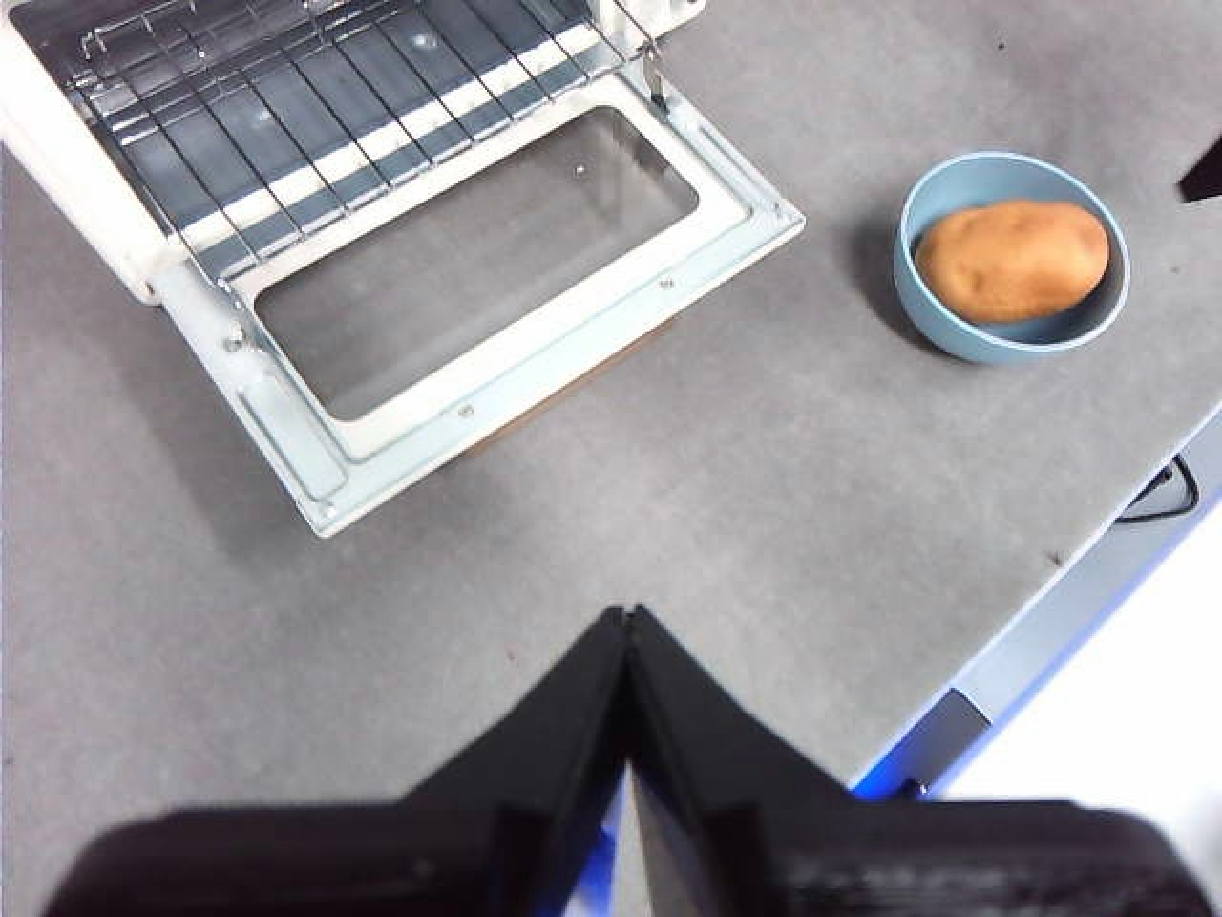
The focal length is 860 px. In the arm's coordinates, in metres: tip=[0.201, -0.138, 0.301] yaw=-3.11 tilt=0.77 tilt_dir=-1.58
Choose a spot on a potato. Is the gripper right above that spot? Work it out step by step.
Potato: pixel (1012, 258)
Going straight down, the gripper lands at: (603, 788)
Gap right in the picture ≈ 0.211 m
Gap up in the picture ≈ 0.253 m
Picture right, in the arm's axes = (cos(yaw), sin(yaw)) = (cos(-3.11), sin(-3.11)) = (-1.000, -0.032)
Picture up, in the arm's axes = (-sin(yaw), cos(yaw)) = (0.032, -1.000)
Move = gap right × picture right + gap up × picture up = 0.211 × (-1.000, -0.032) + 0.253 × (0.032, -1.000) = (-0.203, -0.260) m
New position = tip + move = (0.201, -0.138) + (-0.203, -0.260) = (-0.002, -0.398) m
Length of the move = √((-0.203)² + (-0.260)²) = 0.330 m
Lined up (within 0.02 m)? 0.330 ≥ 0.02, so no
